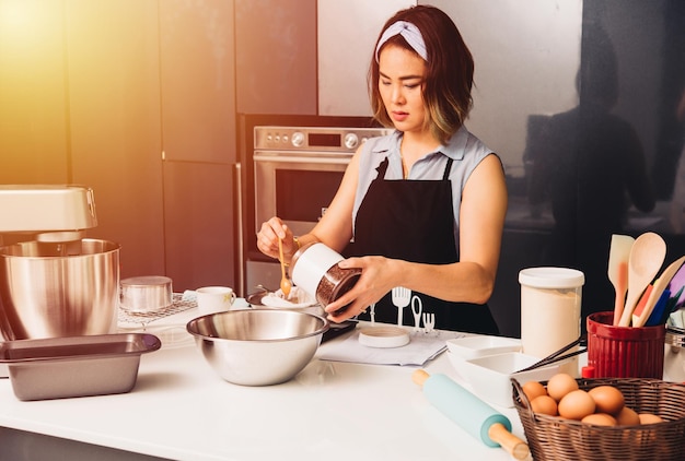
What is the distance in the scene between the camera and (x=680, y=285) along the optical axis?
1.37 meters

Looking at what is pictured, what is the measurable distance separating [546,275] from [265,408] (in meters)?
0.56

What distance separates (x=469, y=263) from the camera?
2.03 m

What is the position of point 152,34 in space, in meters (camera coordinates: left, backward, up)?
(0.81, -3.62, 0.84)

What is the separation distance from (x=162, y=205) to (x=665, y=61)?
2119 millimetres

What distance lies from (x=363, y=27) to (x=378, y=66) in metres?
0.97

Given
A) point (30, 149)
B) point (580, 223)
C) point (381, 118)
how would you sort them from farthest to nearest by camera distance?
point (30, 149) → point (580, 223) → point (381, 118)

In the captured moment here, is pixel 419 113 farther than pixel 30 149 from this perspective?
No

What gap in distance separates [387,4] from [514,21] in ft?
1.77

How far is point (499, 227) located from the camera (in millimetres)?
2154

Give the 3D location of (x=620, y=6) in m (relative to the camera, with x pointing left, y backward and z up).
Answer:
(-0.90, -2.72, 0.72)

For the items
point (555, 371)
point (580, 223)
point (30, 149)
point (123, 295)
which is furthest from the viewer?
point (30, 149)

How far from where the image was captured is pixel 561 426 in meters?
1.07

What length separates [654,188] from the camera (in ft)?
8.98

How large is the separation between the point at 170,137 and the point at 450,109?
173 centimetres

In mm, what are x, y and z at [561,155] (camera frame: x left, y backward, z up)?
(-742, -2855, 254)

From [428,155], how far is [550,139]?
0.70 m

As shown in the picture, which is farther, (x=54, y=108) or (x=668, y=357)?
(x=54, y=108)

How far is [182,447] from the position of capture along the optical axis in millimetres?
1239

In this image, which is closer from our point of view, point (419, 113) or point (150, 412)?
point (150, 412)

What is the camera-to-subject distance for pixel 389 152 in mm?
2445

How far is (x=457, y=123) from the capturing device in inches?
90.0

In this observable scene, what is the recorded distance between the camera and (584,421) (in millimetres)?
1071
